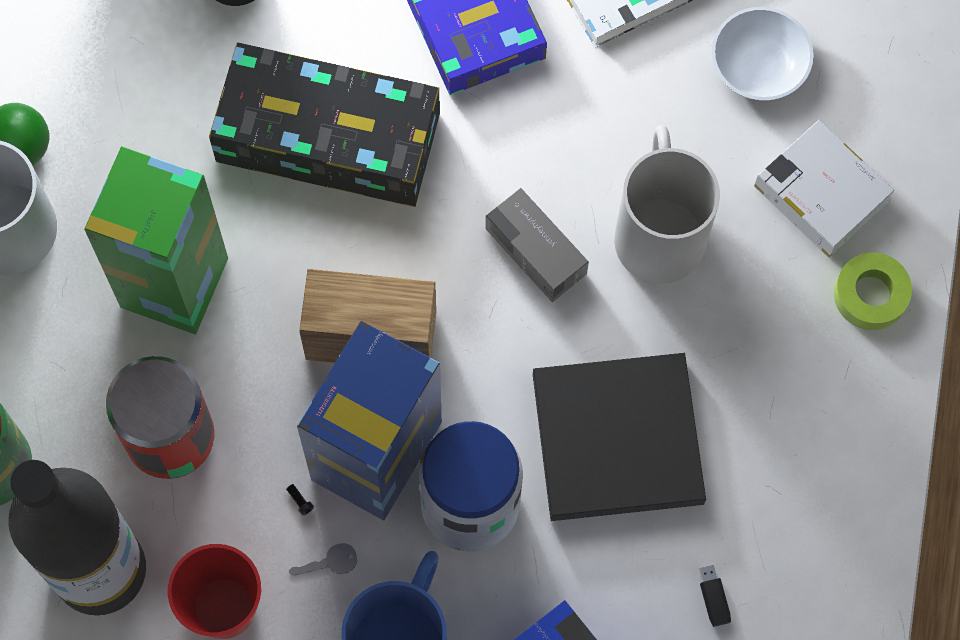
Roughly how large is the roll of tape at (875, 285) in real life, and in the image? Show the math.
Actual size ≈ 6.6 cm
Edges: (856, 325), (890, 257)
Apparent size = √((890 − 856)² + (325 − 257)²) = 76 px
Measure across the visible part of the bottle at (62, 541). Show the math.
Actual size ≈ 7.3 cm
Edges: (30, 563), (115, 506)
Apparent size = √((115 − 30)² + (563 − 506)²) = 102 px
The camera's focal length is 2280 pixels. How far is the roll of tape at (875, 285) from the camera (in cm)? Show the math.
Depth = focal length × actual size ÷ apparent size = 2280 × 6.6 ÷ 76 = 198.0 cm
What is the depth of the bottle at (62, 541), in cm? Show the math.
Depth = focal length × actual size ÷ apparent size = 2280 × 7.3 ÷ 102 = 163.2 cm
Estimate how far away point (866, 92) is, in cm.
197.3
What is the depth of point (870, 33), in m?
1.990
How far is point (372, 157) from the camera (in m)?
1.888
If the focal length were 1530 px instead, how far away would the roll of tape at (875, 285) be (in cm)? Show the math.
Depth = focal length × actual size ÷ apparent size = 1530 × 6.6 ÷ 76 = 132.9 cm
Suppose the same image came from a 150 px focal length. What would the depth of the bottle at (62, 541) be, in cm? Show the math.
Depth = focal length × actual size ÷ apparent size = 150 × 7.3 ÷ 102 = 10.7 cm
